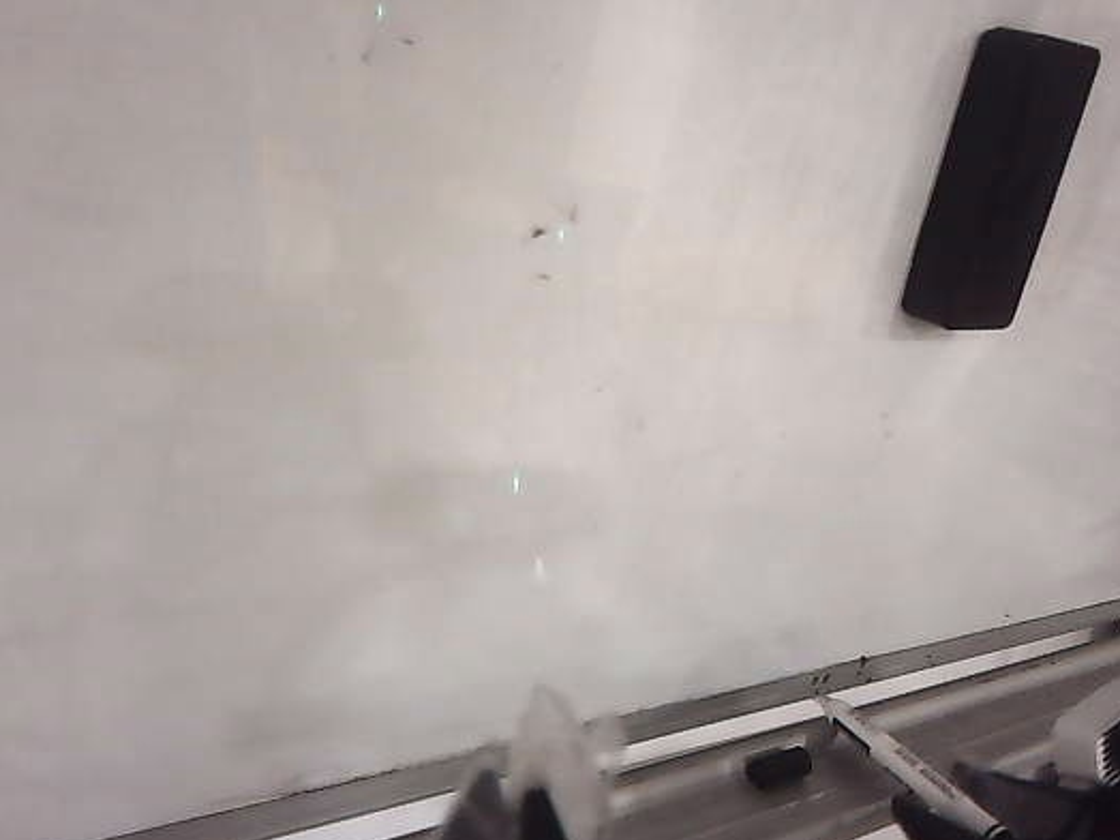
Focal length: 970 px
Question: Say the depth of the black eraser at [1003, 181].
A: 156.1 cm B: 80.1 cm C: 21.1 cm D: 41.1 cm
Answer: D

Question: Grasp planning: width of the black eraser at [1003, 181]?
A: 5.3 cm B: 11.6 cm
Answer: A

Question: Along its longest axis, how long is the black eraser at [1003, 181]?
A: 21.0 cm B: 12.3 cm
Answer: B

